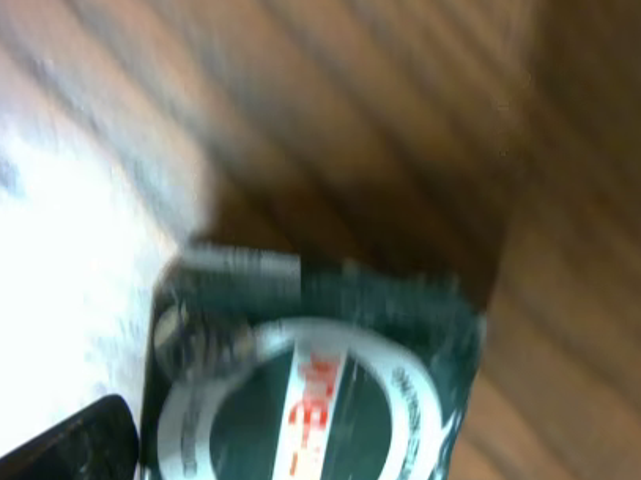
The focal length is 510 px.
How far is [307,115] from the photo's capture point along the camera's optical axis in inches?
4.20

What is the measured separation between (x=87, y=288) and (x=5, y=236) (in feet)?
0.060

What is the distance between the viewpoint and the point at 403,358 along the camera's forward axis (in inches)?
3.60

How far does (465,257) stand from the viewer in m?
0.118

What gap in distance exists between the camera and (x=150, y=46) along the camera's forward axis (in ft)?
0.332

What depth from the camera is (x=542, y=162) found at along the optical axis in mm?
113

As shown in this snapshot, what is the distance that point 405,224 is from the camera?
0.377 feet

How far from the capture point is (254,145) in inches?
4.25

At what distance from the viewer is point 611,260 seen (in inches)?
4.77

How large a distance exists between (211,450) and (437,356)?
0.044 m

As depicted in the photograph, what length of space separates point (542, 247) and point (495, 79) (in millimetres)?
42

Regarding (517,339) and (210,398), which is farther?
(517,339)

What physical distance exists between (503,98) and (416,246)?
1.50 inches

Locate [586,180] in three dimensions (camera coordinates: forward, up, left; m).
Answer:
(0.115, 0.014, -0.063)

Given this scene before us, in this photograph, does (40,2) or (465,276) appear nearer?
(40,2)

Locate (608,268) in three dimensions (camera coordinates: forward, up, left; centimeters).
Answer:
(12.2, -0.7, -7.3)

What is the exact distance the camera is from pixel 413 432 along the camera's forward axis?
3.74 inches

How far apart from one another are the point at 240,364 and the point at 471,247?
6.0cm

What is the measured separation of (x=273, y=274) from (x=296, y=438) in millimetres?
30

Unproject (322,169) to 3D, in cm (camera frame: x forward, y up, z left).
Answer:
(11.0, 1.5, -0.1)

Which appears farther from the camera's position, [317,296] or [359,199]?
[359,199]
